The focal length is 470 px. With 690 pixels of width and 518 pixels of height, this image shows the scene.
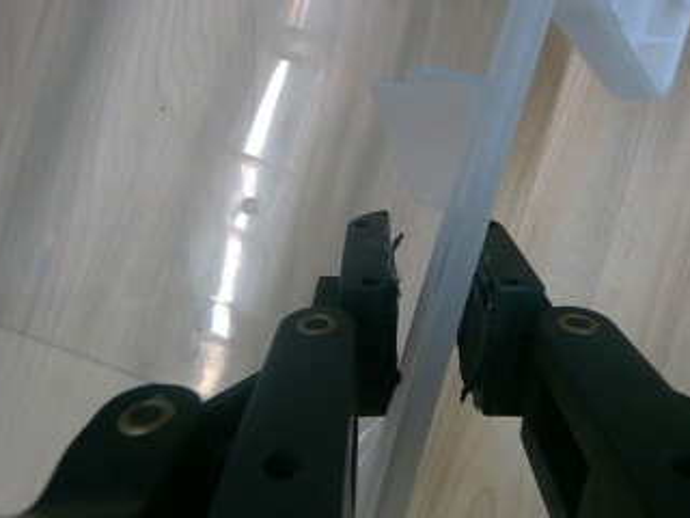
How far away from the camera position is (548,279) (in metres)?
0.154

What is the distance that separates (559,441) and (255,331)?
120 mm

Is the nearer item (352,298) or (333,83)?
(352,298)

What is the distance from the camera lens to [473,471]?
154mm

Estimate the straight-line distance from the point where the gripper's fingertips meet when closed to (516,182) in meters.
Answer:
0.068

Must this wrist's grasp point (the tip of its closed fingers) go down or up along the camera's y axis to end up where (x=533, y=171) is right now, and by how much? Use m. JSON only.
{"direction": "up", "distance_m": 0.032}

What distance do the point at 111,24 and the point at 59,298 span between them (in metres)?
0.105

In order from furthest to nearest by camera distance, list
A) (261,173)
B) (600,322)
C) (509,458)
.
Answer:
(261,173) > (509,458) > (600,322)

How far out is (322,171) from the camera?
0.556 feet

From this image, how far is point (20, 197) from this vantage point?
0.188 metres

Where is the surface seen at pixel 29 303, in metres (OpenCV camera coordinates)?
(-0.118, 0.017, 0.186)

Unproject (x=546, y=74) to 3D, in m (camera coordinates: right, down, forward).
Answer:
(0.071, -0.065, 0.158)

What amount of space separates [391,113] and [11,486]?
19.4 centimetres

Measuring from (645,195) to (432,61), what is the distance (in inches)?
3.45

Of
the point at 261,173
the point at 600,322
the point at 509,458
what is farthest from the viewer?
the point at 261,173

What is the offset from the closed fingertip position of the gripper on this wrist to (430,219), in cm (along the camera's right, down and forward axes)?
(1.0, -1.6, 5.2)

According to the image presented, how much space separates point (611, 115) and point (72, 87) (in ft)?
0.651

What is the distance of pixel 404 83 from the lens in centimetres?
15.8

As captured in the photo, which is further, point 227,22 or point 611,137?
point 227,22

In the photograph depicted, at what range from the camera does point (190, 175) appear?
0.178 metres

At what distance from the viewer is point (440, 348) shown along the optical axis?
8.2 cm

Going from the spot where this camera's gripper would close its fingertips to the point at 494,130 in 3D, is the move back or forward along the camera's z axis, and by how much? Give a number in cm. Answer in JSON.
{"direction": "back", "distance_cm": 3.2}

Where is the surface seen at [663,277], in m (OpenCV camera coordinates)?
(0.107, 0.006, 0.148)

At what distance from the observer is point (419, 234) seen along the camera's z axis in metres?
0.162

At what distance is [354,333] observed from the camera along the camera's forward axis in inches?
2.96

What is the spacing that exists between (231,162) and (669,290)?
15.9 cm

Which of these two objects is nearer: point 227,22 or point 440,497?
point 440,497
